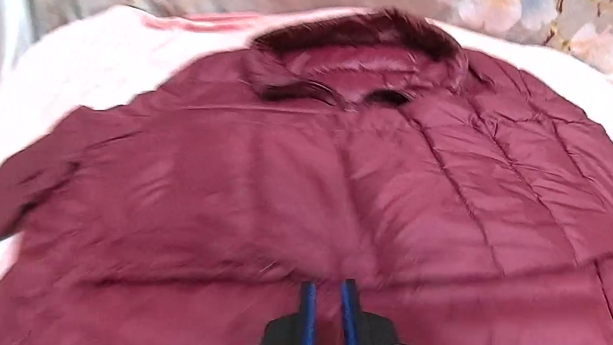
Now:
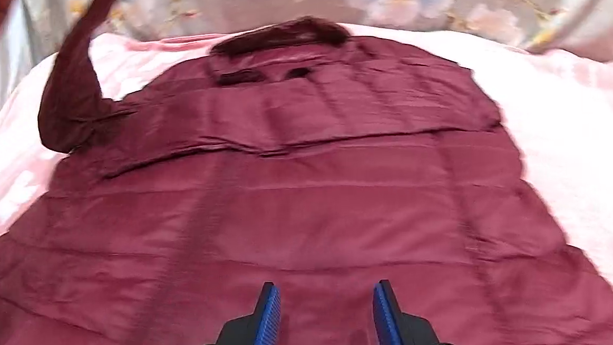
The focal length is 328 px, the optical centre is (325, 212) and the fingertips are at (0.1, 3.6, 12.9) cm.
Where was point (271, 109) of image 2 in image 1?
[355, 180]
